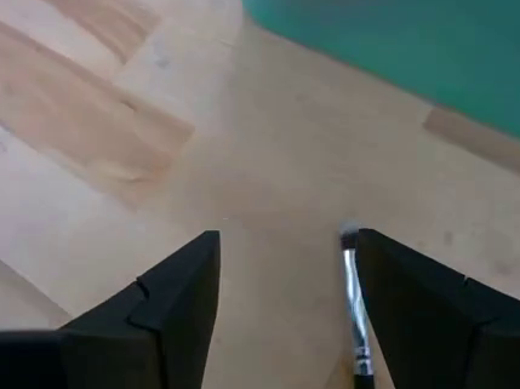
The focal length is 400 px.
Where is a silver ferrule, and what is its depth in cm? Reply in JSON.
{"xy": [363, 360], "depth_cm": 13.4}
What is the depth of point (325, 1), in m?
0.183
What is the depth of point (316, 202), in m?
0.154
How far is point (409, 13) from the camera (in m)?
0.176
